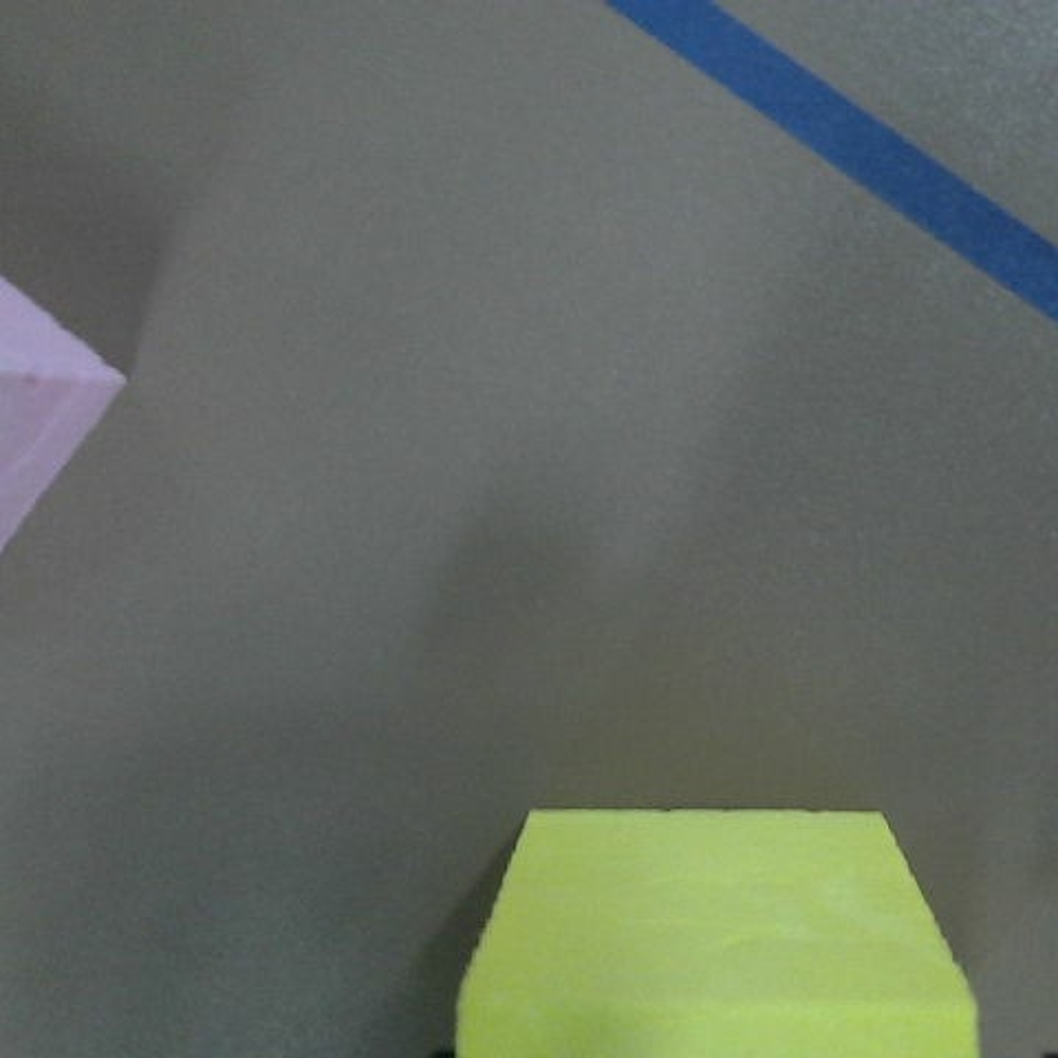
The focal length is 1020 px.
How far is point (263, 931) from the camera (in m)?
0.185
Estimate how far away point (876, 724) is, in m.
0.179
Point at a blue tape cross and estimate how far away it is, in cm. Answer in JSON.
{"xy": [706, 34], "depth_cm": 16.8}
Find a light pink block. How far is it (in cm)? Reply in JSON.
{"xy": [40, 386], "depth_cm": 15.6}
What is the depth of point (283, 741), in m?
0.181
